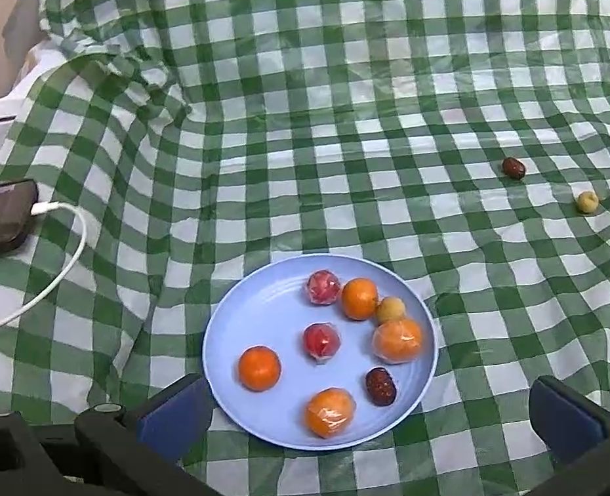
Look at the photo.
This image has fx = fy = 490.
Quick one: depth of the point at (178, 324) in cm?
46.1cm
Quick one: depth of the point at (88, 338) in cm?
35.4cm
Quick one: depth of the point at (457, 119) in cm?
65.4cm
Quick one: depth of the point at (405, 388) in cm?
38.9cm
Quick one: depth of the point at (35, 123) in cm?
44.9cm
